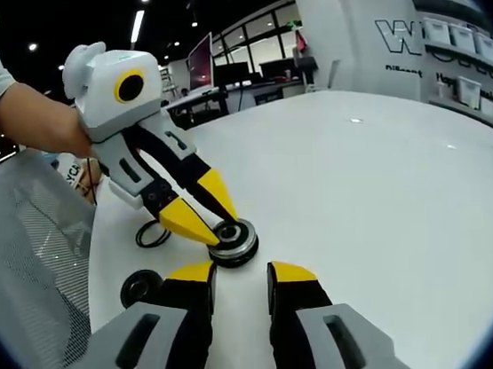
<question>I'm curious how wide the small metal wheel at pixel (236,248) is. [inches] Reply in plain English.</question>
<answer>The span of the small metal wheel at pixel (236,248) from edge to edge is 1.2 inches.</answer>
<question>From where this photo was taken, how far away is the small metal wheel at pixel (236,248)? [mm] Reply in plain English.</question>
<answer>The small metal wheel at pixel (236,248) has a depth from the camera of 131 millimetres.</answer>
